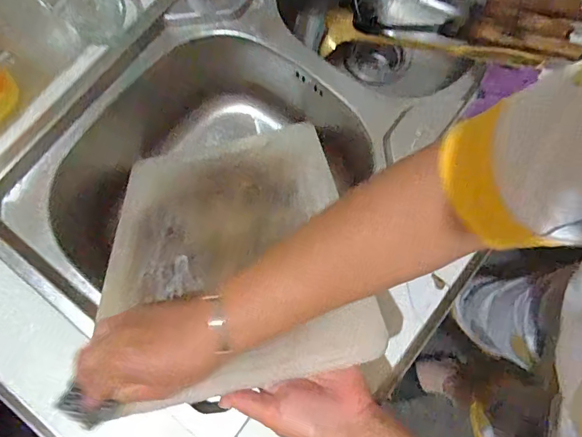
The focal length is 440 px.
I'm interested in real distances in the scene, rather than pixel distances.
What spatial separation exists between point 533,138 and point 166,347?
0.28 meters

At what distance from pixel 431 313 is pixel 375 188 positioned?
0.666ft

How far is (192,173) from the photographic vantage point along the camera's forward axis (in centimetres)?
62.2

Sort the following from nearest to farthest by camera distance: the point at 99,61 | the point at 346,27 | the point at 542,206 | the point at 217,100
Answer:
the point at 542,206
the point at 99,61
the point at 346,27
the point at 217,100

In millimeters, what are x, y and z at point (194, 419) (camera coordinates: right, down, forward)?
(-97, 203, 446)

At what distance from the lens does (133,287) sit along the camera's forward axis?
1.564ft

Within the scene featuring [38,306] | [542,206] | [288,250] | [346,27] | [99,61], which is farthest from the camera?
[346,27]

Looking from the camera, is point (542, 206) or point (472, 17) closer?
point (542, 206)

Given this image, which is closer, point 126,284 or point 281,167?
point 126,284

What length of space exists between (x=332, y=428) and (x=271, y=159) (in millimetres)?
360

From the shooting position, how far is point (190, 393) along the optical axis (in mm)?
362

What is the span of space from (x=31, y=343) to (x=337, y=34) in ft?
1.78

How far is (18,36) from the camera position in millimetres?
485

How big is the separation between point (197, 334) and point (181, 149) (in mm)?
393

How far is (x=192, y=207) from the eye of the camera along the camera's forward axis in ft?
1.83

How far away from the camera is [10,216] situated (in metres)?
0.50

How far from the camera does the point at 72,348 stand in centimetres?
45.9

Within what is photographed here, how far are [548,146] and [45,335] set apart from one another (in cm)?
48.1

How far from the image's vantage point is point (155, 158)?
662mm

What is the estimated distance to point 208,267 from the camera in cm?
47.5

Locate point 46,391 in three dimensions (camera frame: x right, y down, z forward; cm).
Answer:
(-24.9, 17.6, 45.0)

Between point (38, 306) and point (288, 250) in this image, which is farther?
point (38, 306)

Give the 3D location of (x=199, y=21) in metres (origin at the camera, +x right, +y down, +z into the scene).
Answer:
(-0.114, -0.245, 0.550)
